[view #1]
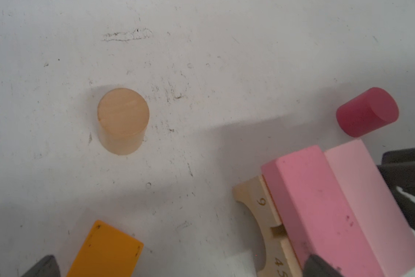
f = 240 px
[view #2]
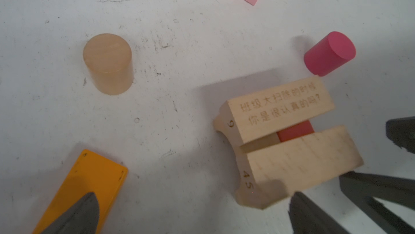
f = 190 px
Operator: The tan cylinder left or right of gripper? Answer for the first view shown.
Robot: left
